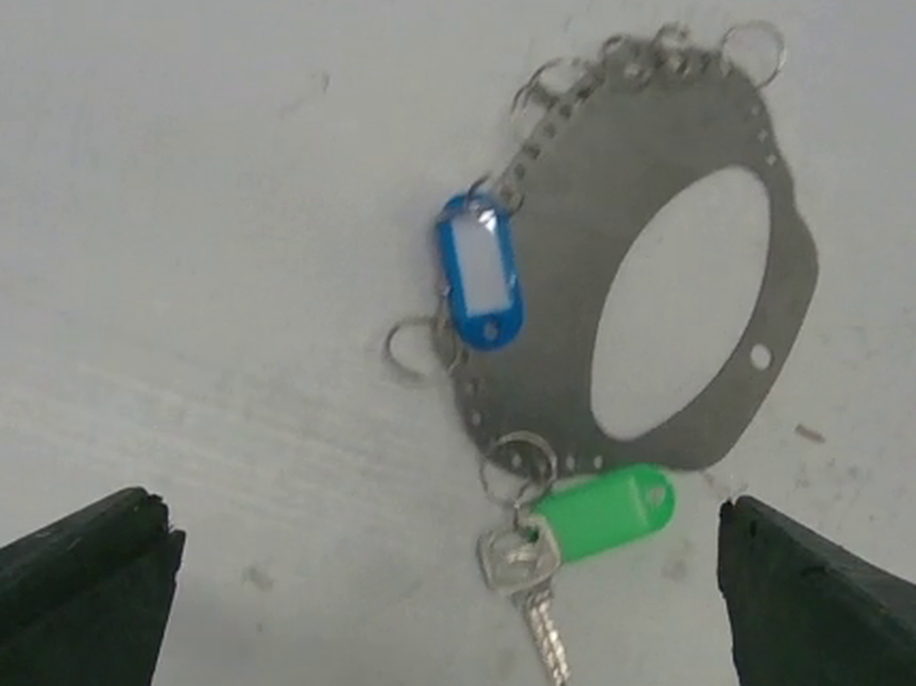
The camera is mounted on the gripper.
Horizontally, does moving the gripper right lead away from the green key near (612, 510)?
a: No
b: Yes
a

right or left: where does the green key near (612, 510) have to go to get to the blue-tagged key near (473, 239)?
a: left
b: right
a

To bring the blue-tagged key near (473, 239) over to the green key near (612, 510), does the robot need to move it down or up in the image?
a: up
b: down
b

